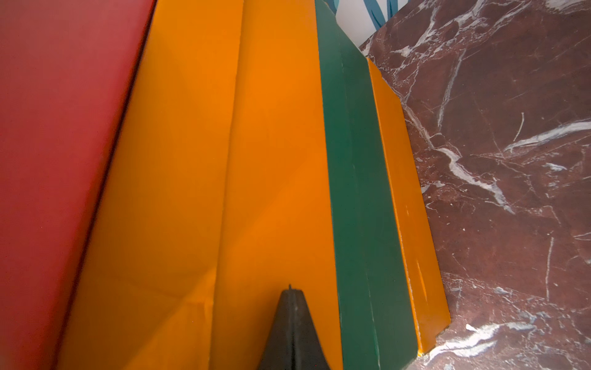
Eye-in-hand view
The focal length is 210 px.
The spot at (271, 266) closer than the spot at (219, 336)? Write 1 for yes and 0 for no.
0

Range to the spot at (142, 171) (mm)?
~70 millimeters

Please report the distance between the lens and the spot at (422, 190). Measure in mm.
~319 millimeters

Of the spot at (367, 339) and the spot at (194, 27), which lies nearer to the camera?
the spot at (194, 27)

Estimate depth: the spot at (238, 298). Measure in mm.
~82 millimeters

